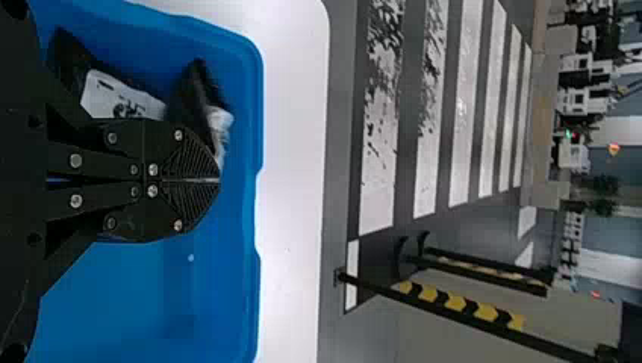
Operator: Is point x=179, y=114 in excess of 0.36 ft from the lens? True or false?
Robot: true
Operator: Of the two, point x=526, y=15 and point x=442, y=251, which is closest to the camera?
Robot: point x=442, y=251
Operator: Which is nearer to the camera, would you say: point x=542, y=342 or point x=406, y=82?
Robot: point x=542, y=342
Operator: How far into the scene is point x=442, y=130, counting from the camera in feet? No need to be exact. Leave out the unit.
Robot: 9
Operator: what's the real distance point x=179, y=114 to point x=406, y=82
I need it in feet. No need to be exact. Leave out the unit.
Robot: 7
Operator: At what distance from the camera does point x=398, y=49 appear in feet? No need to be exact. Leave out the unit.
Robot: 7
